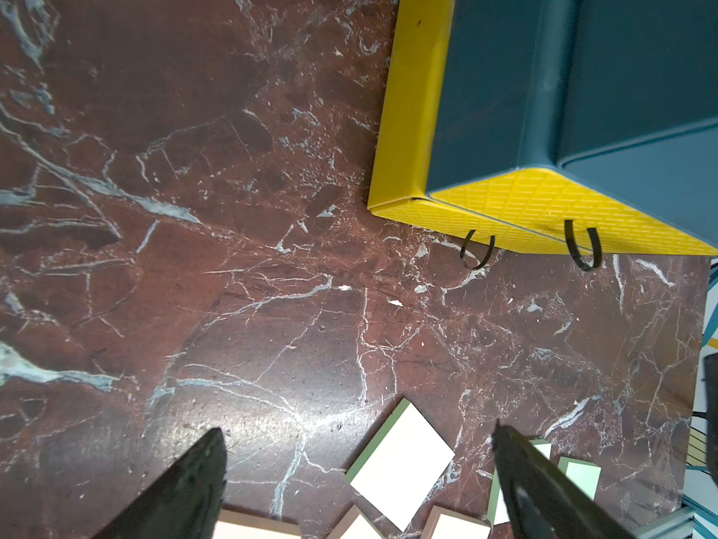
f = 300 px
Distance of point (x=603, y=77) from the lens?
Point (x=603, y=77) sits about 0.094 metres away.
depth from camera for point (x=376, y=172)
Roughly 0.227 metres.
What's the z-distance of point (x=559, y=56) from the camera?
Roughly 0.109 metres from the viewpoint.
